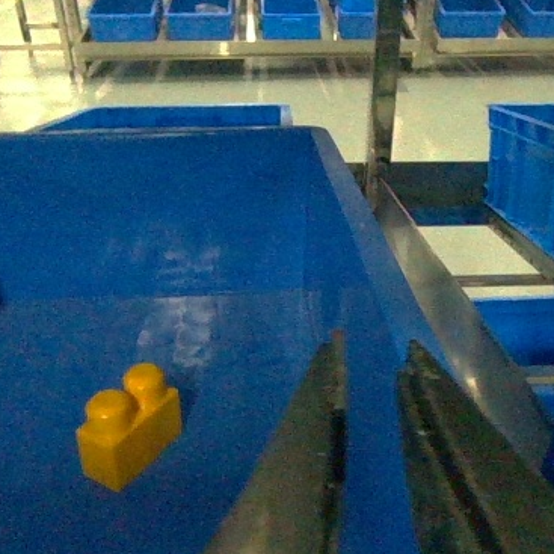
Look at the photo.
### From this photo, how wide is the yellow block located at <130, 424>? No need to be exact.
roughly 0.07 metres

